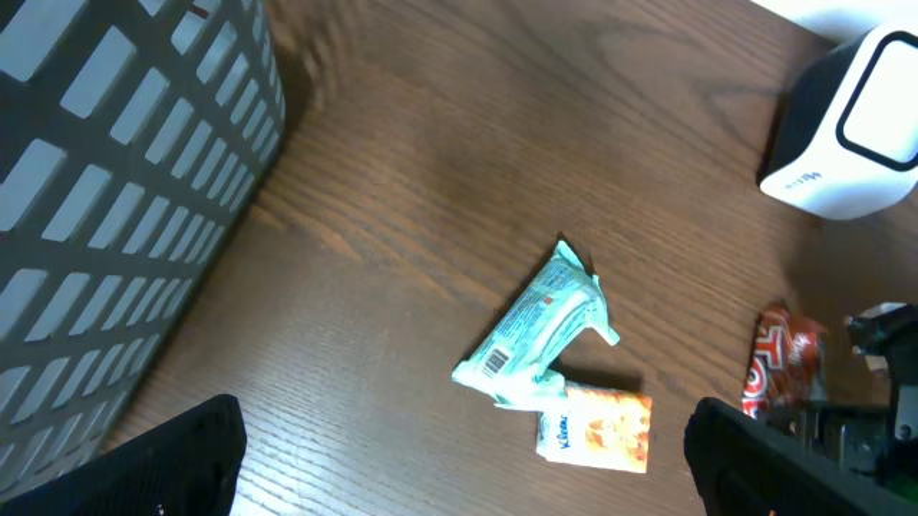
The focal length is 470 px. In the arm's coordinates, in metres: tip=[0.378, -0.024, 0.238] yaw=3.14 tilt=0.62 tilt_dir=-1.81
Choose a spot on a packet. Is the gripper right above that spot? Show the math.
Packet: at (560, 307)
Going straight down, the gripper lands at: (403, 353)
Gap right in the picture ≈ 0.103 m
Gap up in the picture ≈ 0.033 m
Picture right, in the arm's axes = (cos(yaw), sin(yaw)) = (cos(3.14), sin(3.14)) = (-1.000, 0.002)
Picture up, in the arm's axes = (-sin(yaw), cos(yaw)) = (-0.002, -1.000)
Move = gap right · picture right + gap up · picture up = 0.103 · (-1.000, 0.002) + 0.033 · (-0.002, -1.000) = (-0.103, -0.033) m
Goal = tip + move = (0.378, -0.024) + (-0.103, -0.033) = (0.275, -0.057) m
Distance to move = √((-0.103)² + (-0.033)²) = 0.108 m
Lined up (within 0.02 m)? 0.108 ≥ 0.02, so no
